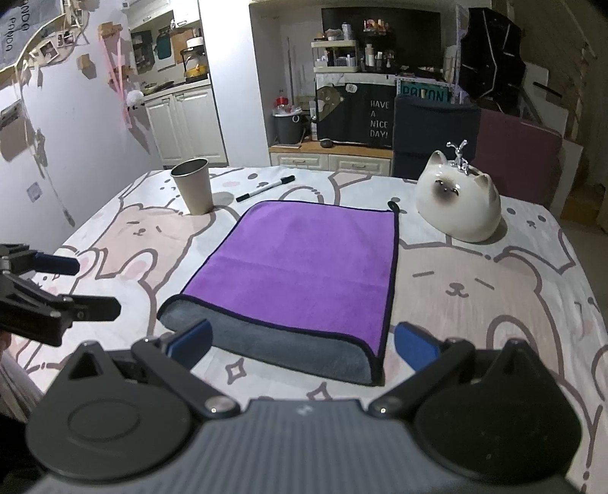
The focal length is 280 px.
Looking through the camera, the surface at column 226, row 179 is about 69.0cm away.
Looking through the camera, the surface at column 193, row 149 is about 248.4cm away.
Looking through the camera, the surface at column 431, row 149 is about 107.1cm away.
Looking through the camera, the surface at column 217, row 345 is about 33.0cm away.
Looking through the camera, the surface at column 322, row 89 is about 187.5cm away.
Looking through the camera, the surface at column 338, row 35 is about 157.9cm away.
